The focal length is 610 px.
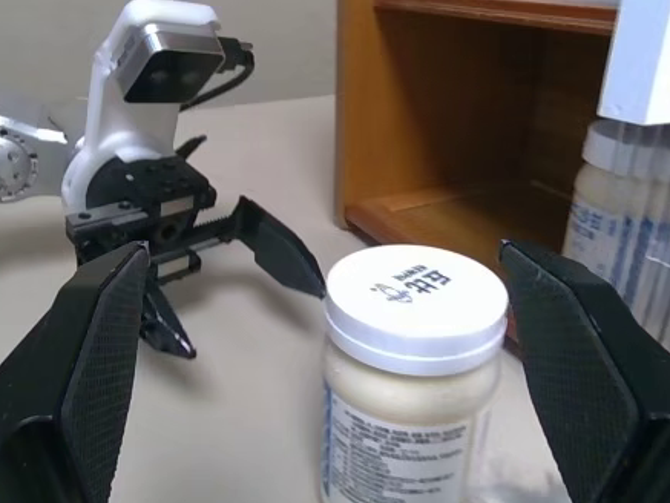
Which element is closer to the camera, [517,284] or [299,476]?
[517,284]

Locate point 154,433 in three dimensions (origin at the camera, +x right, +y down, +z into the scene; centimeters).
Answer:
(-8.0, 8.0, 26.2)

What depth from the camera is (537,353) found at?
9.9 cm

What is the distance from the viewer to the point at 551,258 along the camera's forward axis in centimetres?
10.2

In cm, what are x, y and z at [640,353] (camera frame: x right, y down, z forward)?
(3.7, 1.3, 7.8)

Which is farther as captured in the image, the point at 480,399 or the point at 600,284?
the point at 480,399

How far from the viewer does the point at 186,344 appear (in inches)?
10.11

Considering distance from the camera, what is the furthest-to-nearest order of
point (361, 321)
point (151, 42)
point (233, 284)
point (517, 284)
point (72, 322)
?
point (233, 284), point (151, 42), point (361, 321), point (517, 284), point (72, 322)

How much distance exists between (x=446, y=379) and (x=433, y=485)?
3.9cm

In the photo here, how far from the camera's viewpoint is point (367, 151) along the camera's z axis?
0.412 meters

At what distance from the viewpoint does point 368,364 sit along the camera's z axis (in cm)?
18.5

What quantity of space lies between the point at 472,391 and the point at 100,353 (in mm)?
137

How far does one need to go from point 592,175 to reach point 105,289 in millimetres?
244

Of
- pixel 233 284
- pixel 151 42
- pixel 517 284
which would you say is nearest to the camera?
pixel 517 284

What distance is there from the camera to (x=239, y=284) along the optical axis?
0.376 metres

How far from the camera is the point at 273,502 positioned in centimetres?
23.8

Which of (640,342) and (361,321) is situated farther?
(361,321)

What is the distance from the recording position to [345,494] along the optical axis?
21.4 cm

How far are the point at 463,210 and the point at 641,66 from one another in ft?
0.752

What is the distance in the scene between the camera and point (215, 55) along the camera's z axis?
25.6 centimetres

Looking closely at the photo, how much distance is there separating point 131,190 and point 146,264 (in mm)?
179

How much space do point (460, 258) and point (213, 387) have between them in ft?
0.466

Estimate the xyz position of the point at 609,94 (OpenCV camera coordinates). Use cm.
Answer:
(9.5, -5.5, 21.7)
